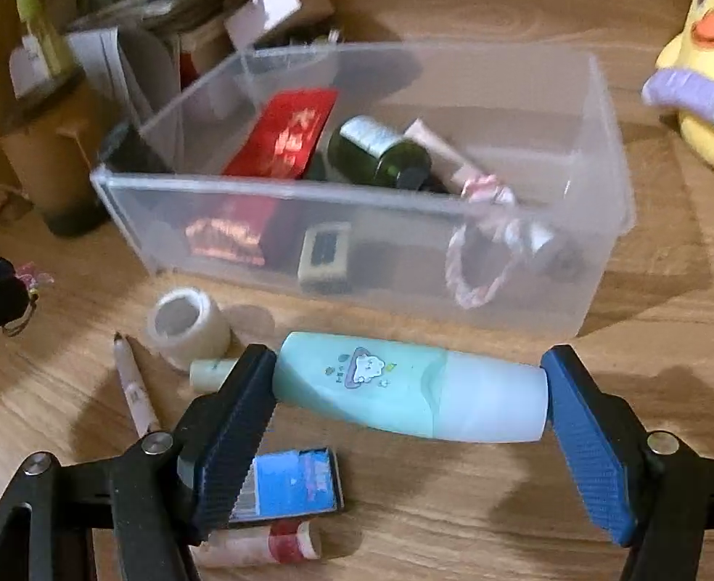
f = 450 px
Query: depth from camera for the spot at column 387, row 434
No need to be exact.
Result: about 18 centimeters
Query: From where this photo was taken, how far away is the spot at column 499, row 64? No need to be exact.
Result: about 24 centimeters
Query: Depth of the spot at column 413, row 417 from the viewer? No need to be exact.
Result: about 11 centimeters
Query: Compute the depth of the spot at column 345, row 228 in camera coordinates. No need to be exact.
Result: about 18 centimeters
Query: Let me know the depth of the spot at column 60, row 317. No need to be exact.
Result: about 26 centimeters
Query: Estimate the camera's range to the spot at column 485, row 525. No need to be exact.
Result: about 14 centimeters
